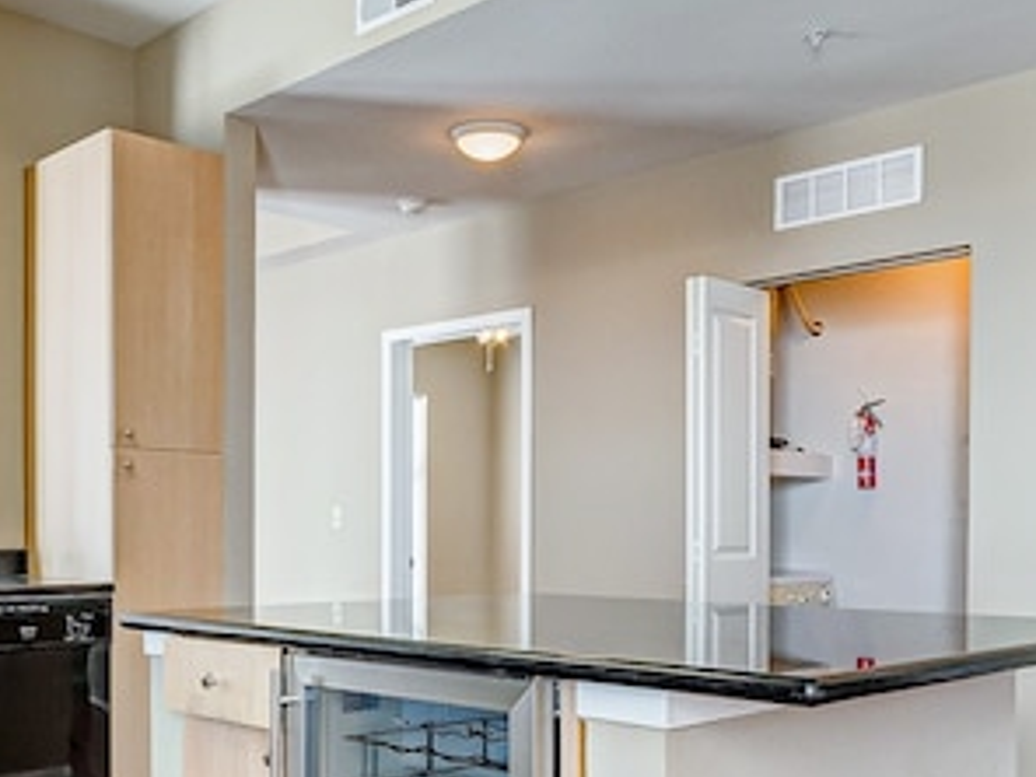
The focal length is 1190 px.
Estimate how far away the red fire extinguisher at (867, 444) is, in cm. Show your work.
Endpoints: (871, 398), (863, 491)
Physical size ≈ 38.8 cm
Size in the image = √((871 − 863)² + (491 − 398)²) = 93 px
Depth = focal length × physical size / size in the image = 1190 × 38.8 / 93 = 496.5 cm
